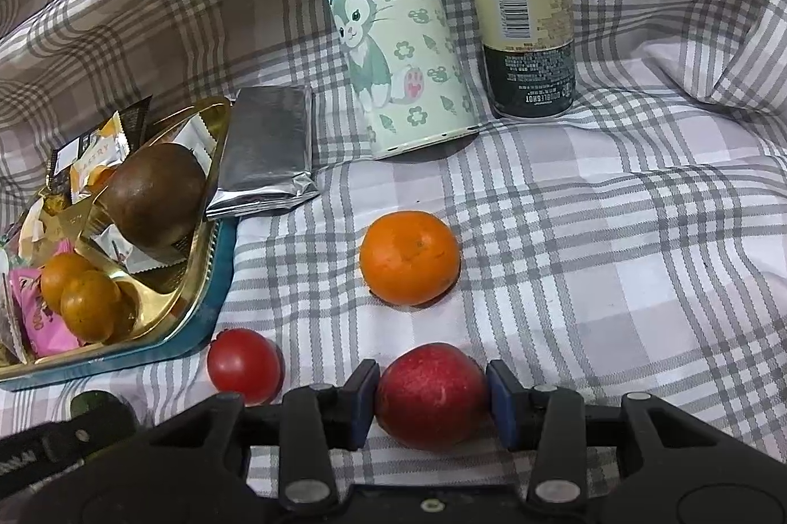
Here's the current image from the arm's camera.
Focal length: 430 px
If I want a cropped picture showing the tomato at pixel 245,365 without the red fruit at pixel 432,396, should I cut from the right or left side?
right
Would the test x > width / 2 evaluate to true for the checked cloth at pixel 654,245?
yes
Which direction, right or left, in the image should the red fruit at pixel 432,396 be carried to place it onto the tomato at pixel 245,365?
left
